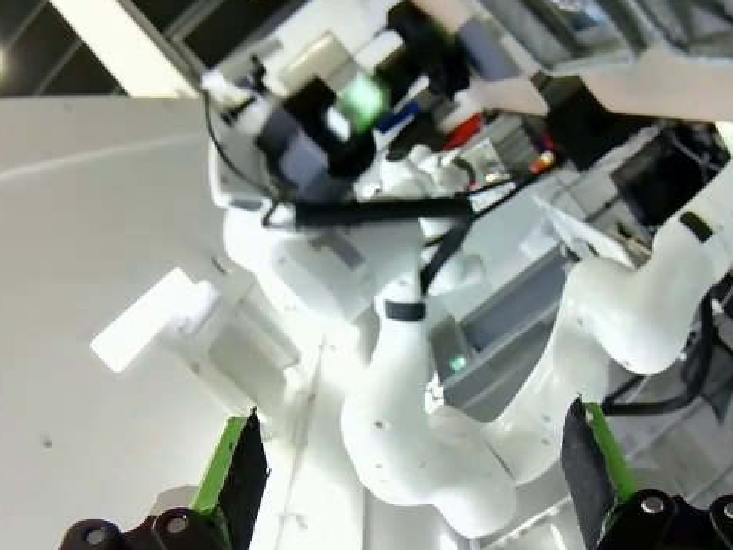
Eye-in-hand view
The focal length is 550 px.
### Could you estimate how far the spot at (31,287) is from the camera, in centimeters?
193.6 cm.

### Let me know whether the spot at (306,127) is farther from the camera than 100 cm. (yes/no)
No.

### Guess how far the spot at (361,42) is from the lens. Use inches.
215.9 in.

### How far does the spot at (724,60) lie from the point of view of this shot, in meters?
0.313 m.

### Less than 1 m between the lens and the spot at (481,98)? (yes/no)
No.

